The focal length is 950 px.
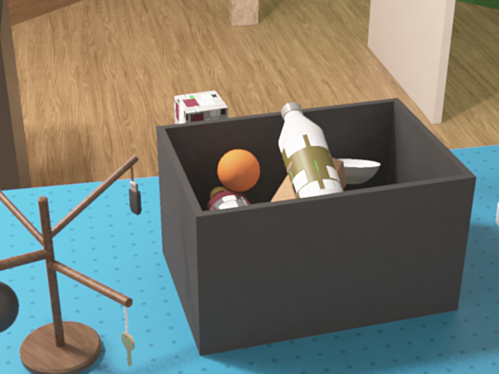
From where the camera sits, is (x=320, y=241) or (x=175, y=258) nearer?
(x=320, y=241)

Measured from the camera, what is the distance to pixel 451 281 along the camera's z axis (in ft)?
4.364

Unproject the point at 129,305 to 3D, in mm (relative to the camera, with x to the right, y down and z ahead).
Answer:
(-139, 136, 1090)

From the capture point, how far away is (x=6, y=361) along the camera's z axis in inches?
49.61

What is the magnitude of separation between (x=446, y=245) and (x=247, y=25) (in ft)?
10.915

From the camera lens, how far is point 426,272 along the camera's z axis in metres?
1.308

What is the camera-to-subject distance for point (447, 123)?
11.794ft

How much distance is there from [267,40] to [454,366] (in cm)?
322.3

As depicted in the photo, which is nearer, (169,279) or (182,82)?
(169,279)

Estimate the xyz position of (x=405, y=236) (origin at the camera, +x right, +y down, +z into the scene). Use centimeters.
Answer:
(20.9, 6.6, 126.7)

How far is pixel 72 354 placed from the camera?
125.0 cm

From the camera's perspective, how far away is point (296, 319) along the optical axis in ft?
4.217

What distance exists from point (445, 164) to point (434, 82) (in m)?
2.277

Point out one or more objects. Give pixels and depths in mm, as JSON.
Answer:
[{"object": "key", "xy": [129, 345], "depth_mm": 1119}]

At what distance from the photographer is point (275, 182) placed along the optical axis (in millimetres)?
1470

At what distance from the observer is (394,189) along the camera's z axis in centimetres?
122.4

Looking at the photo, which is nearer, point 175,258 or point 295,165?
point 295,165

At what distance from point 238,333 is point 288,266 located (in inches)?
4.67
